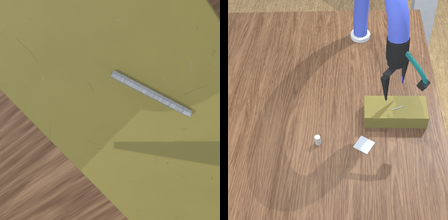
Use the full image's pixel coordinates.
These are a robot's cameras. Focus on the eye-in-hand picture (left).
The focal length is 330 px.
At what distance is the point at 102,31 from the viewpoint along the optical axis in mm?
152

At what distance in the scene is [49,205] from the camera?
279 millimetres

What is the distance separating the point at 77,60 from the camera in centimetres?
16.0

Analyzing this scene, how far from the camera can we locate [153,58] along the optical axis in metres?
0.155

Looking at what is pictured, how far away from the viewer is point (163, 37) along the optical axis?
0.150 meters

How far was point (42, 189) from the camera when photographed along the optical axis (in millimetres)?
272

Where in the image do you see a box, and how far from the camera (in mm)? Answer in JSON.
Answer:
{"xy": [136, 14], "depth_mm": 147}

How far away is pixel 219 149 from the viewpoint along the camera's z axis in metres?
0.174
